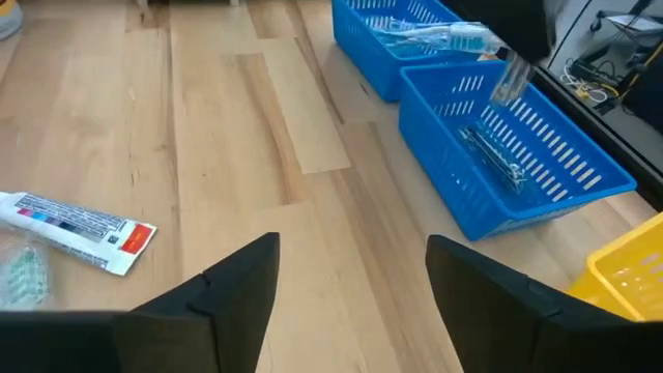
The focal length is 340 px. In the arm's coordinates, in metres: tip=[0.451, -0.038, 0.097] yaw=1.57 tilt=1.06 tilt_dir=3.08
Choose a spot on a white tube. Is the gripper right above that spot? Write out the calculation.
White tube: pixel (105, 238)
Where the gripper would land: (326, 342)
Error right in the image ≈ -0.139 m
Error up in the image ≈ 0.053 m
Image right, in the arm's axes = (cos(yaw), sin(yaw)) = (cos(1.57), sin(1.57)) = (0.001, 1.000)
Image up, in the arm's axes = (-sin(yaw), cos(yaw)) = (-1.000, 0.001)
Move = error right × image right + error up × image up = -0.139 × (0.001, 1.000) + 0.053 × (-1.000, 0.001) = (-0.053, -0.139) m
Target = tip + move = (0.451, -0.038) + (-0.053, -0.139) = (0.398, -0.177) m
Distance to move = √((-0.053)² + (-0.139)²) = 0.149 m
Lined up (within 0.02 m)? 0.149 ≥ 0.02, so no
